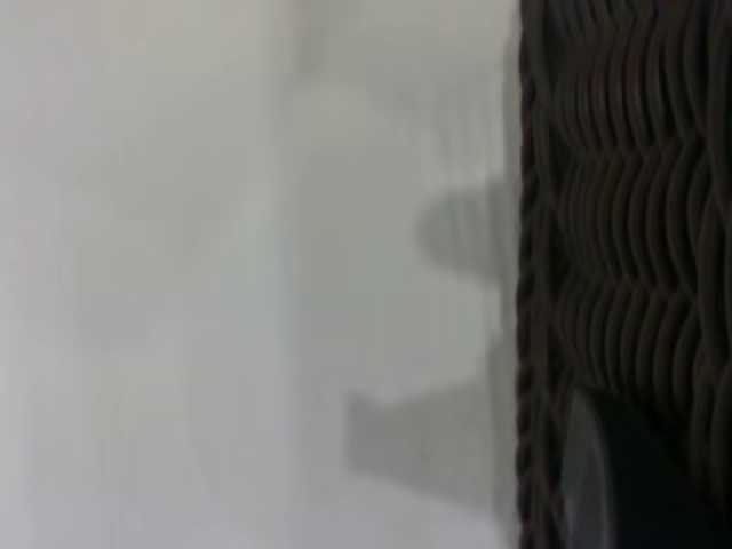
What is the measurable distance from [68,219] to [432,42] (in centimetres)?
15.1

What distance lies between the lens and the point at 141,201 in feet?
0.861

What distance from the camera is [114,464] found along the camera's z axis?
10.66 inches

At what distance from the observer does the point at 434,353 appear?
24.4 cm

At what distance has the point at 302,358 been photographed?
0.254m

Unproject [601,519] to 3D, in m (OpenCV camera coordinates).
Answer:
(0.029, 0.030, 0.091)

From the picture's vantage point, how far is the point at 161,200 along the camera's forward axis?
261 mm

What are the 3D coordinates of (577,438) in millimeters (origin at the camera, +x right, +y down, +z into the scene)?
(35, 27, 122)

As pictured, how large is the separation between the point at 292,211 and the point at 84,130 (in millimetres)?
87

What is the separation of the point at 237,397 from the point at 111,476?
0.199 feet

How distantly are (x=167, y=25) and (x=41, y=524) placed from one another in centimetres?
19.8

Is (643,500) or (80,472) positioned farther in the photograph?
(80,472)

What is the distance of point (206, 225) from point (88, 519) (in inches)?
4.89

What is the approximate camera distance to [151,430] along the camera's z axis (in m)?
0.267

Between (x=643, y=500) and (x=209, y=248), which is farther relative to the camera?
(x=209, y=248)

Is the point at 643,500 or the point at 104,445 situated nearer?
the point at 643,500

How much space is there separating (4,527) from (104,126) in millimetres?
165

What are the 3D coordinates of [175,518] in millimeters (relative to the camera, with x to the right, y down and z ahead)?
(-75, 89, 267)

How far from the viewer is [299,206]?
0.821ft

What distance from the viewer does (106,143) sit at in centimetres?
26.4

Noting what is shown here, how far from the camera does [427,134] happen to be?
0.240 meters
